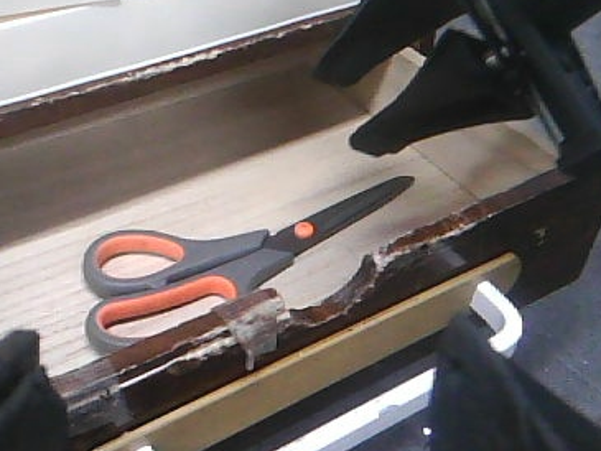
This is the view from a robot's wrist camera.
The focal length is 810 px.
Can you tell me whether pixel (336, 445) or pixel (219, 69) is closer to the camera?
pixel (336, 445)
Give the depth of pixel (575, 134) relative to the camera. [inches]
11.3 in
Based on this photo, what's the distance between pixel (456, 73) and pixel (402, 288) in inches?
3.4 in
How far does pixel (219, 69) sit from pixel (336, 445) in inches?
7.3 in
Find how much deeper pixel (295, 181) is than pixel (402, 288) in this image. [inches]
5.0 in
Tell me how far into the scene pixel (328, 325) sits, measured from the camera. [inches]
11.8 in
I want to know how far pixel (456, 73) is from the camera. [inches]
12.4 in
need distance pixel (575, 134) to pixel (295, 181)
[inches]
7.2 in
